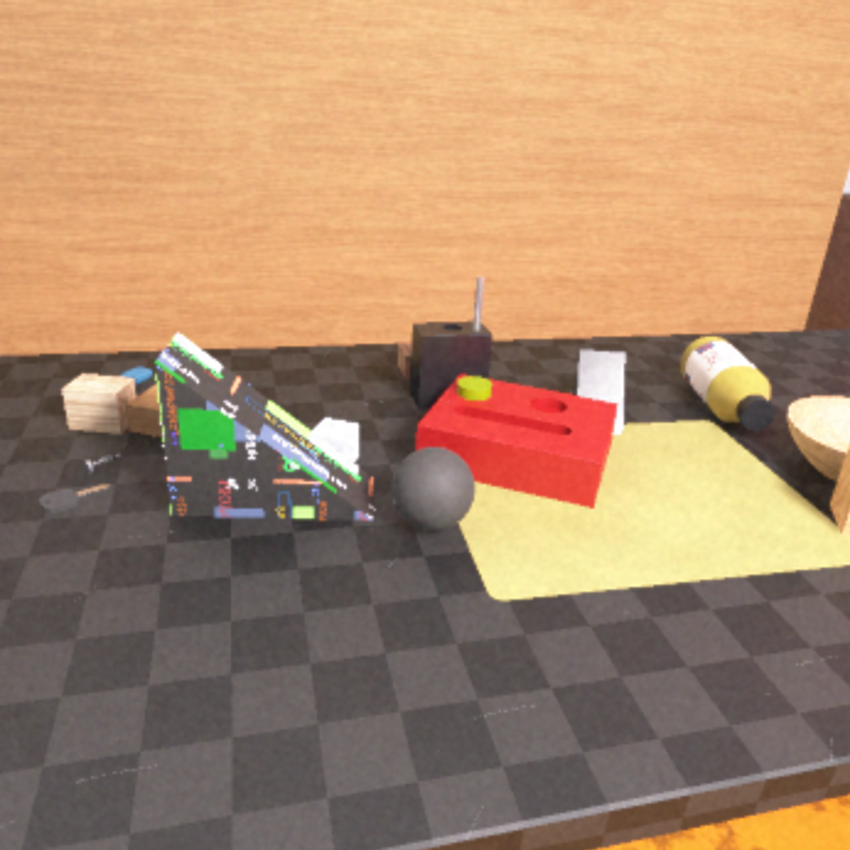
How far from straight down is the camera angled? 63 degrees.
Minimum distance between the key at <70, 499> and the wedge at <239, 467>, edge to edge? 5.2 cm.
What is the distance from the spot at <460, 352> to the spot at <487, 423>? 11.4 cm.
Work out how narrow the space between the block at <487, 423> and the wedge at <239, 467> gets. 3.5 cm.
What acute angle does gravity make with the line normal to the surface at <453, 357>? 90 degrees.
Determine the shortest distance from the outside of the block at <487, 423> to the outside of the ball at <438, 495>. 3.9 cm.
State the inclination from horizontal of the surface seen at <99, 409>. 90 degrees.
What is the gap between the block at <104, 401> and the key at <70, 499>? 8.3 cm.
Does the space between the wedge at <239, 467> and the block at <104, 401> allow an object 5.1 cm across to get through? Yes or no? Yes.
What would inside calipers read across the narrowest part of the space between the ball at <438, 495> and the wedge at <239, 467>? 2.1 cm.
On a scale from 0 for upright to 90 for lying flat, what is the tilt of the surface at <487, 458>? 0 degrees.
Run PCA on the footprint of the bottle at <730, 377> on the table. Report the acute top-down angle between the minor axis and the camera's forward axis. 89 degrees.
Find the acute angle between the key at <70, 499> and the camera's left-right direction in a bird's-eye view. 39 degrees.
